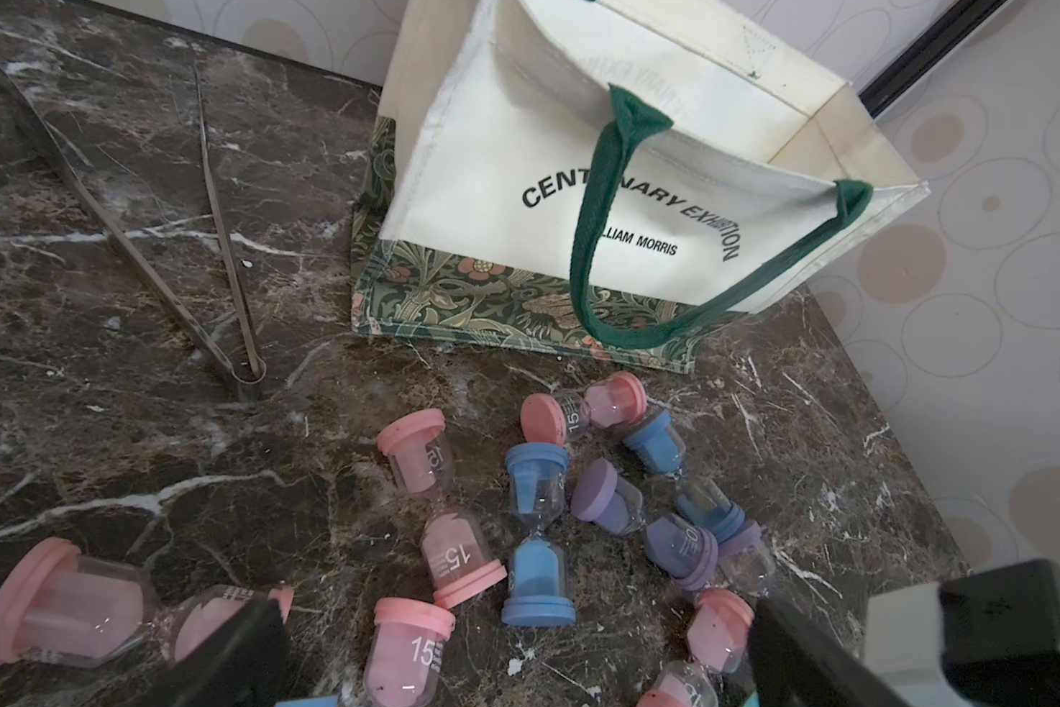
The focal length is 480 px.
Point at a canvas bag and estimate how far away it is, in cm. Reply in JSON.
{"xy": [605, 154], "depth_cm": 22.1}
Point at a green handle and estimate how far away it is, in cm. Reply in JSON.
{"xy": [638, 121], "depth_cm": 21.1}
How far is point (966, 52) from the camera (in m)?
0.627
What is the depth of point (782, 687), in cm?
8.5
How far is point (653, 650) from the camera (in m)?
0.335
